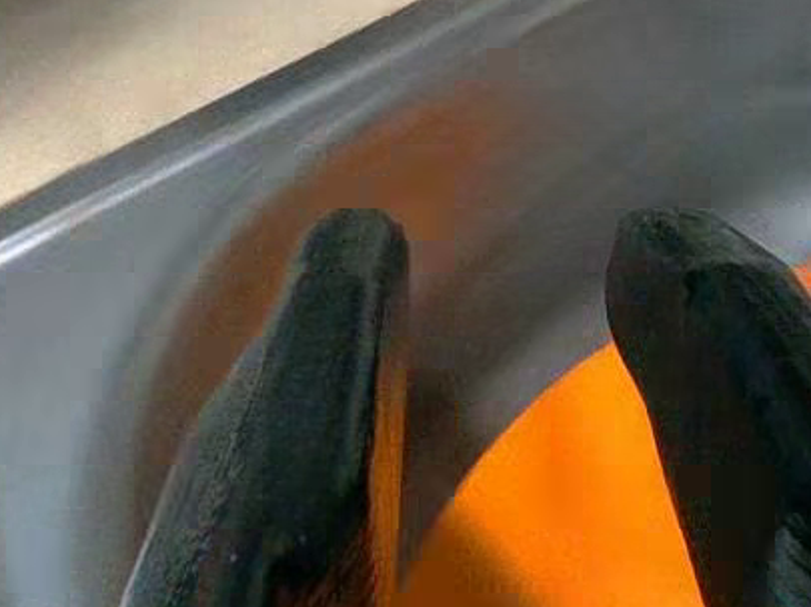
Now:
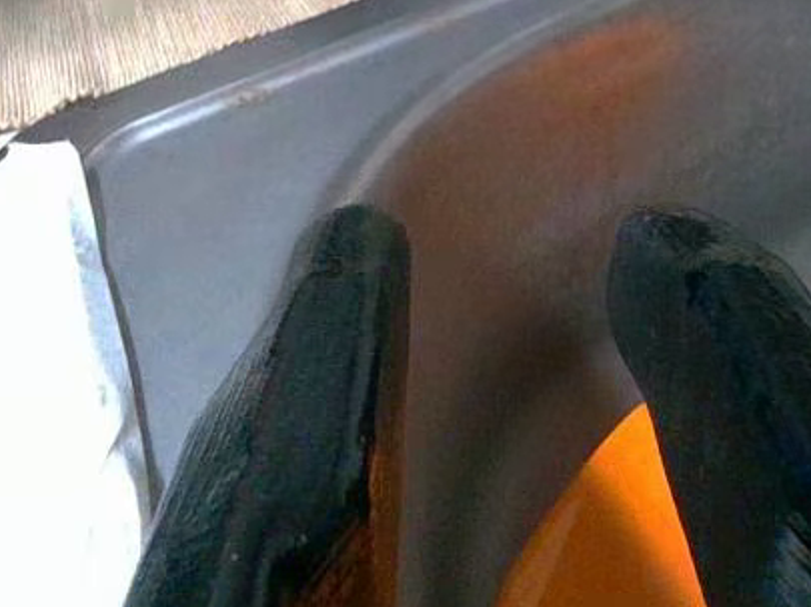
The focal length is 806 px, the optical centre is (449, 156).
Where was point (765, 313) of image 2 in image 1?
on the gripper
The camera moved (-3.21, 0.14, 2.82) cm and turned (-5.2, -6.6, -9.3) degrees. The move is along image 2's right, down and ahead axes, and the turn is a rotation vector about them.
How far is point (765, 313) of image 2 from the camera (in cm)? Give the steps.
Match in image 1: it moves with the camera, so can't triangulate
Estimated depth ~ 7.2 cm
